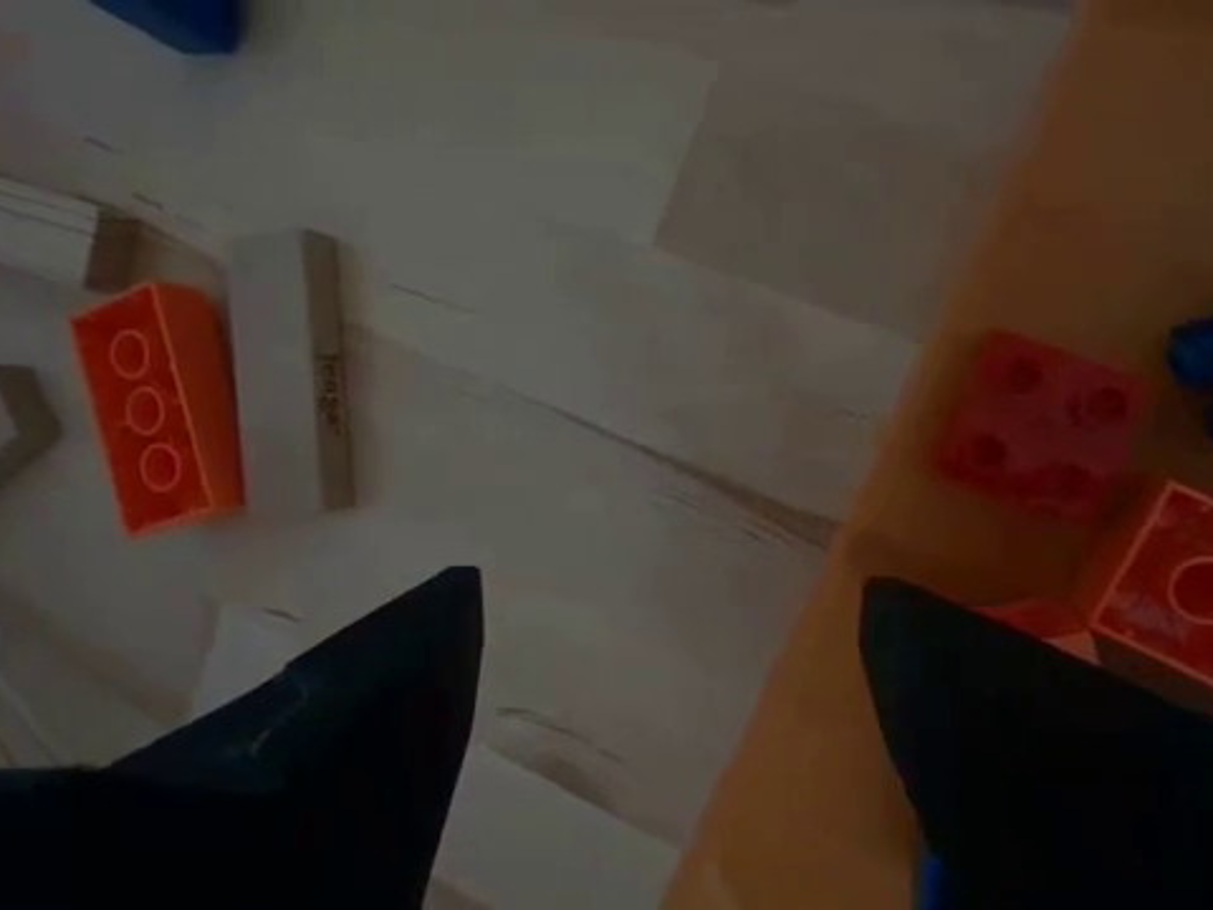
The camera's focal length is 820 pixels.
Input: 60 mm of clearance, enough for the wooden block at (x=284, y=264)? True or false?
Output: true
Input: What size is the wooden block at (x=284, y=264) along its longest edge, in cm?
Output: approximately 7.5 cm
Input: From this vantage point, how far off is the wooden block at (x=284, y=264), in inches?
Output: approximately 8.5 in
